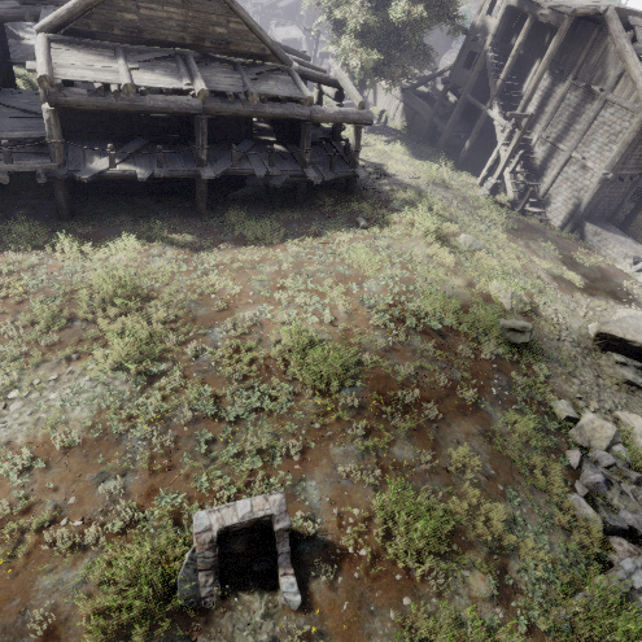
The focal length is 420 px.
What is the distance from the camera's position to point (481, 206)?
70.9ft

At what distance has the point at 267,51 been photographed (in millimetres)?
15774

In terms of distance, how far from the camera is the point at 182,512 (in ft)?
23.2

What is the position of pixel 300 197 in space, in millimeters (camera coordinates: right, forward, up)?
(-903, 17859, 5374)

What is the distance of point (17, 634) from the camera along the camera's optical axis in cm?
549

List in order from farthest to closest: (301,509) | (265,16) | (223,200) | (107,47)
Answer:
1. (265,16)
2. (223,200)
3. (107,47)
4. (301,509)

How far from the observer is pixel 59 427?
8.21 metres

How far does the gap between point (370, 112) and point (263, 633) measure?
17285mm

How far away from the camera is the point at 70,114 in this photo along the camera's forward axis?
14.3 m

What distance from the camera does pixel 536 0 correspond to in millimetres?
20446

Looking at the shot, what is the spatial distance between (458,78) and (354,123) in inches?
554

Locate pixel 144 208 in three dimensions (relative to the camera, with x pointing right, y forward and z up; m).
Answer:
(-6.95, 16.19, 4.46)

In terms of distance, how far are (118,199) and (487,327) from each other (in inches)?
562

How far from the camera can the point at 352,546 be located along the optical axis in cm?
678

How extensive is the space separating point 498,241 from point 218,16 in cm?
1438

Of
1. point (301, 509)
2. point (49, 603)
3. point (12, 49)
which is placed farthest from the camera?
point (12, 49)

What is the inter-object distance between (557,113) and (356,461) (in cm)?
2378

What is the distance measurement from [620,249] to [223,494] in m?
22.2

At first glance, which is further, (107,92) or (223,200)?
(223,200)

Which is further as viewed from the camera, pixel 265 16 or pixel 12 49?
pixel 265 16

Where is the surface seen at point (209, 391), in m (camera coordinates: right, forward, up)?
(-2.45, 9.17, -1.53)

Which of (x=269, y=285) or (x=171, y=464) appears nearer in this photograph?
(x=171, y=464)

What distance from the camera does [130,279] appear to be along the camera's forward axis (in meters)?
12.1
